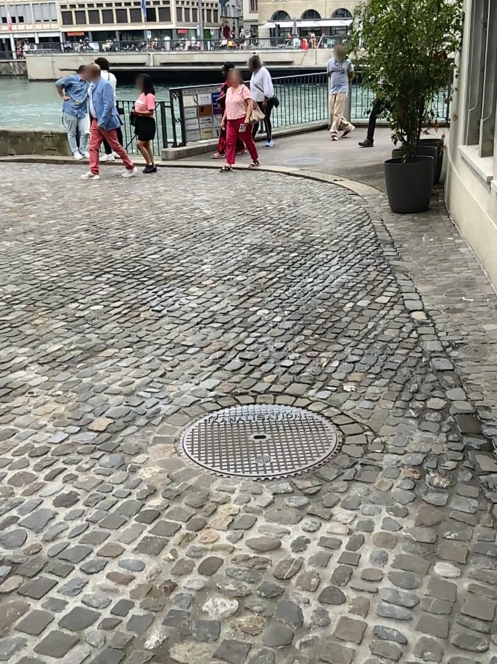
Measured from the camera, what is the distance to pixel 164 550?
258 cm

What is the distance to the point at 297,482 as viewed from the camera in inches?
118

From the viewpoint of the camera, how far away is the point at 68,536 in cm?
268

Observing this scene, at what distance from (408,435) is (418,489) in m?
0.44

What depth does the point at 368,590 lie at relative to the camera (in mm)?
2358

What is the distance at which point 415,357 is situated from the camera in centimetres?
414

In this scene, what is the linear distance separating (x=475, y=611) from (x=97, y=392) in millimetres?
2217

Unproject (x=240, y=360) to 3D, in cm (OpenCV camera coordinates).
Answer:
(-5, 16, 420)

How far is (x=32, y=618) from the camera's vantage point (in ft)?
7.45

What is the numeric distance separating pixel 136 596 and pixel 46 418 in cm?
144

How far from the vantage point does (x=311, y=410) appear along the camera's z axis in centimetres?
361

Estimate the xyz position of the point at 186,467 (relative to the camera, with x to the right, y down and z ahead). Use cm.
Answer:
(-25, 56, 313)

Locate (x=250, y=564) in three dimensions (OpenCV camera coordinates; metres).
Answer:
(0.01, 0.76, 2.49)

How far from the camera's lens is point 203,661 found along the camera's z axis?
209 centimetres

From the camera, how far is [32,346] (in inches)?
177
